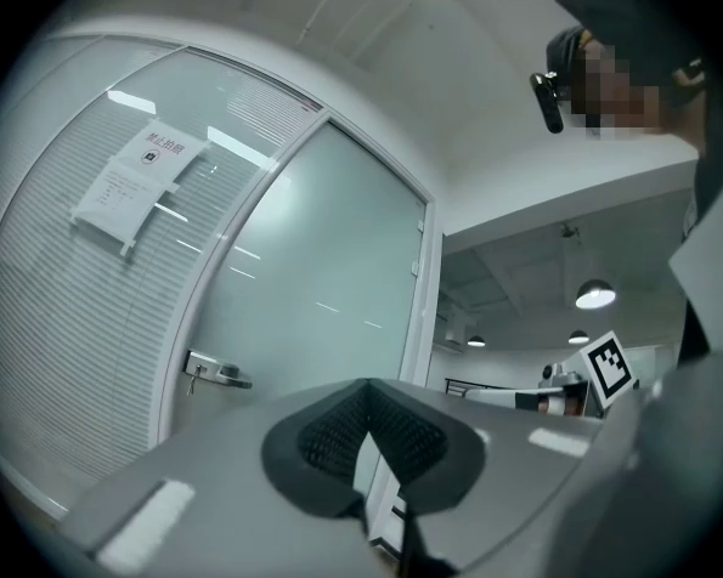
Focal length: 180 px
depth of the spot at x=411, y=373
Tell me briefly. Answer: The spot at x=411, y=373 sits about 31.7 inches away.
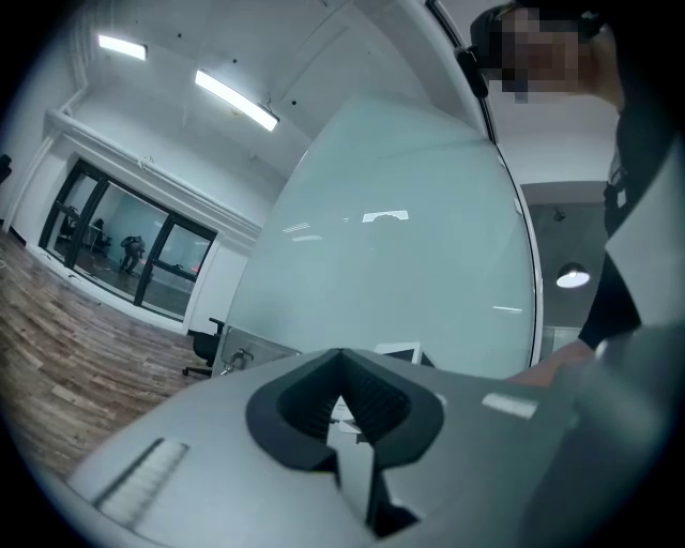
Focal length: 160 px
depth of the spot at x=195, y=257
Tell me briefly. Answer: The spot at x=195, y=257 sits about 82.8 inches away.
